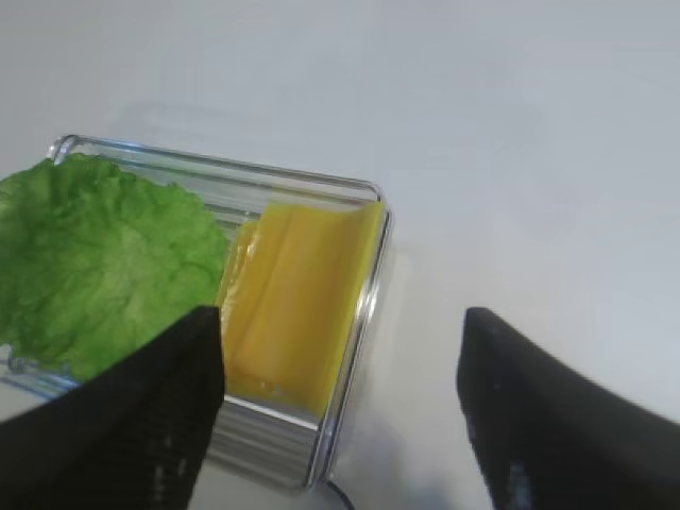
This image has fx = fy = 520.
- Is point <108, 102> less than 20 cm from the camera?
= Nope.
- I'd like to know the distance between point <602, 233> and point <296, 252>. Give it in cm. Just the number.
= 16
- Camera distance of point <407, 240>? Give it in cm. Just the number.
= 30
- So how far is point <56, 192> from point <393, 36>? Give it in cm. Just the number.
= 23
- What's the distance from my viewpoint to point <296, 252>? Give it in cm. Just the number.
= 28
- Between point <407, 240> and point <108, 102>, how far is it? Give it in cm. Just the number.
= 26
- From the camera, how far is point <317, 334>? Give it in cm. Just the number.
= 25
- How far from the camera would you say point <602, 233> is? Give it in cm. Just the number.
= 28
